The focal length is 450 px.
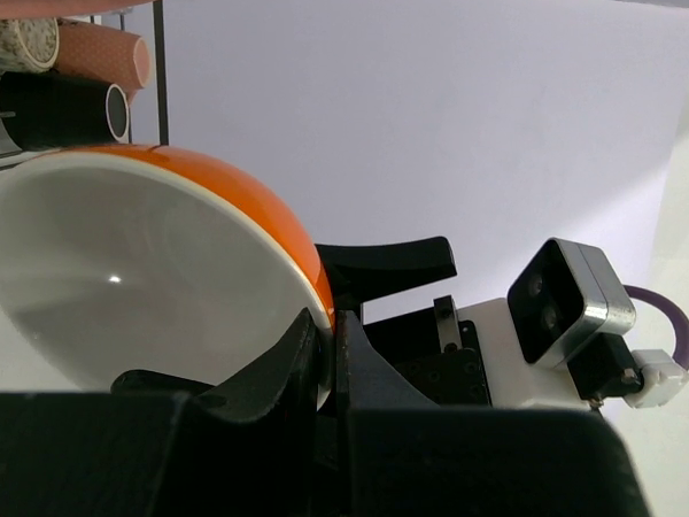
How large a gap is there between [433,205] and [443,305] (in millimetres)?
497

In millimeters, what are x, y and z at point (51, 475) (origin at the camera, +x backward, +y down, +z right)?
(-30, 15, -20)

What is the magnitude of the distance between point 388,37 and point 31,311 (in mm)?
627

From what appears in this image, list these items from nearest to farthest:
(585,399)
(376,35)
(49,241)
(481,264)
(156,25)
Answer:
1. (49,241)
2. (585,399)
3. (156,25)
4. (376,35)
5. (481,264)

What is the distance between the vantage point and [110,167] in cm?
11.7

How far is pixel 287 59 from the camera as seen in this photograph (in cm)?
64.6

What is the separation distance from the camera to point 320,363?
9.6 centimetres

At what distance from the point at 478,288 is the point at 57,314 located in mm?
638

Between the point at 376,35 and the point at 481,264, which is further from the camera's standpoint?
the point at 481,264

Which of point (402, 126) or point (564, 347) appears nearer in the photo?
point (564, 347)

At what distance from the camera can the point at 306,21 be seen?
2.104ft

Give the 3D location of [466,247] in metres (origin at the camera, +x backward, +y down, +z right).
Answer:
(-0.702, -0.017, 0.191)

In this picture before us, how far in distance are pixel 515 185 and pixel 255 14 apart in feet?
1.50

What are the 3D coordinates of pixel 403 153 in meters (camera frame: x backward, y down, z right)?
(-0.676, -0.158, 0.089)

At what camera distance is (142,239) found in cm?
15.8

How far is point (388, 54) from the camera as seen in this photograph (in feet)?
2.15

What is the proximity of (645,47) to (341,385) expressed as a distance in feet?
2.70

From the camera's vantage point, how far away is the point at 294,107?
655mm

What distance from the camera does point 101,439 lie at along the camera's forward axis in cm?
3.2

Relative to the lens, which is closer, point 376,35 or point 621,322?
point 621,322

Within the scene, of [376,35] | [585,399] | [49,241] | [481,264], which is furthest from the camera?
[481,264]

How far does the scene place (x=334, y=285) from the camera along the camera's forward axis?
203 mm

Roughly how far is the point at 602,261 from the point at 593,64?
64.3 centimetres
